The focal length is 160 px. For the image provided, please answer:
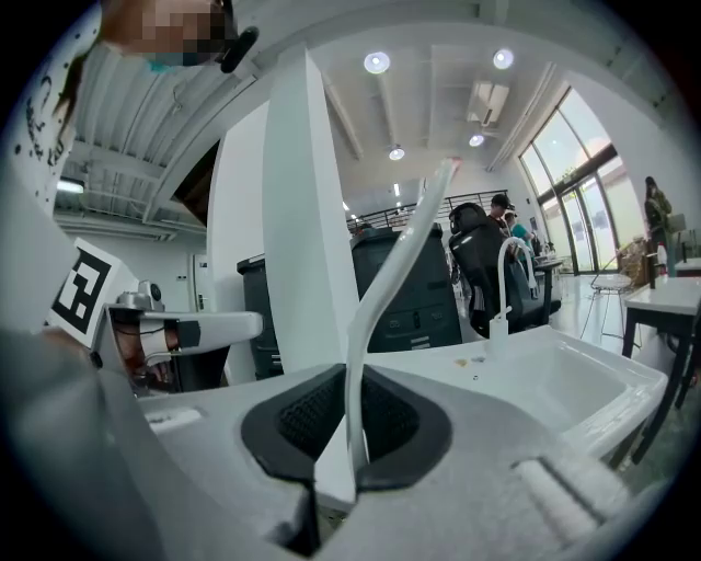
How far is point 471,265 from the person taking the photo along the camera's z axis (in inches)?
35.84

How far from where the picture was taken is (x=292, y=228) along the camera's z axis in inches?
16.97

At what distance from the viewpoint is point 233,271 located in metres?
1.044

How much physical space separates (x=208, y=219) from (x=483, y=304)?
193.7 cm

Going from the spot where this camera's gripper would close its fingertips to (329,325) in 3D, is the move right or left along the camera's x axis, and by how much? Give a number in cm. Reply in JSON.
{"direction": "left", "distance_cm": 5.0}

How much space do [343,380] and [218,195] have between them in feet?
4.872

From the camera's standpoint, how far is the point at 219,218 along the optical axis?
0.968m

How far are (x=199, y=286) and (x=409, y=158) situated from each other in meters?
7.101

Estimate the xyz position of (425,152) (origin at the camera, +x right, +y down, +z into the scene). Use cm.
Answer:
(255.0, -448.3, 463.9)

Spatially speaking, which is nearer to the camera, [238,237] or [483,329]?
[483,329]

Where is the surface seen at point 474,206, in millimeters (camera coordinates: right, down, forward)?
(712, -437, 787)

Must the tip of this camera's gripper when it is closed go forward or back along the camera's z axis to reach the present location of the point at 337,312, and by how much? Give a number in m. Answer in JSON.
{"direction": "forward", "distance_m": 0.310}

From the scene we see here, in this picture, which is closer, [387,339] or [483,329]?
[387,339]

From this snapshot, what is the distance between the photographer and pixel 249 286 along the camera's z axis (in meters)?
0.922

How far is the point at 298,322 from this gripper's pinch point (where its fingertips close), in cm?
35.7

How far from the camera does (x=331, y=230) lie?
460 mm

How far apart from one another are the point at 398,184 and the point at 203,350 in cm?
659.2

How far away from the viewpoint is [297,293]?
42.9 cm

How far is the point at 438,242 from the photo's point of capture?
0.823 m

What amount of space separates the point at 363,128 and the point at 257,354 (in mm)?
6301

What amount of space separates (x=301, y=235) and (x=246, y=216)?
1.153 m

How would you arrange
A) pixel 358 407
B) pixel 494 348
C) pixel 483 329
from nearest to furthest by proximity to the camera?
pixel 358 407
pixel 494 348
pixel 483 329

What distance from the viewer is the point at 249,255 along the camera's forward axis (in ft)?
3.896

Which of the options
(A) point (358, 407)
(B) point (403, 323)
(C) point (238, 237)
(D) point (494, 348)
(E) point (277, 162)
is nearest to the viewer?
(A) point (358, 407)

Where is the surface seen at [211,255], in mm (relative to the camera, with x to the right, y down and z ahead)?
(-939, -173, 912)

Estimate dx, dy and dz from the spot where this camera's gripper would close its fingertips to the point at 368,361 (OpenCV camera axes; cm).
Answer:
(6.4, 22.2, 43.5)

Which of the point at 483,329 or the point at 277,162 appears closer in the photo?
the point at 277,162
